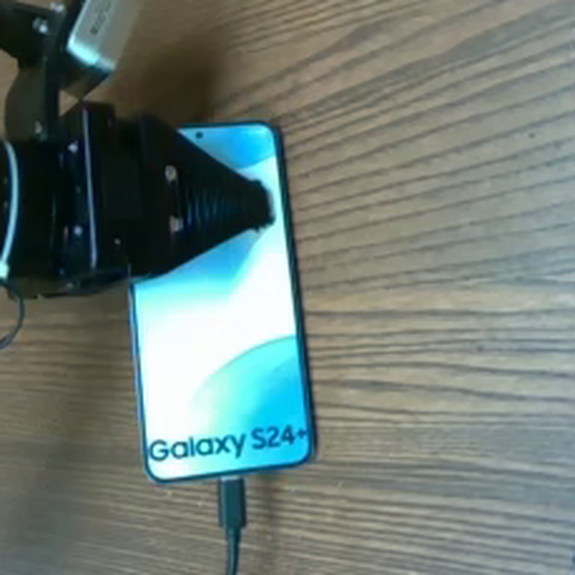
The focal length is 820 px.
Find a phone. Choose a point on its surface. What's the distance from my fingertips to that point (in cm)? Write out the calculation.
Where the fingertips would meet: at (219, 479), depth ~ 9.5 cm
Phone: at (219, 332), depth ~ 37.2 cm
Ahead = object depth - fingertip depth = 37.2 - 9.5 = 27.7 cm
Right of the fingertips ~ 0.0 cm
Down from the fingertips ~ 3.5 cm
Total distance = sqrt(ahead**2 + right**2 + down**2) = sqrt(27.7**2 + 0.0**2 + 3.5**2) = 27.9 cm
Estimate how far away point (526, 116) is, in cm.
32.6
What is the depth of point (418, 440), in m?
0.34
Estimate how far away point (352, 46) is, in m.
0.38
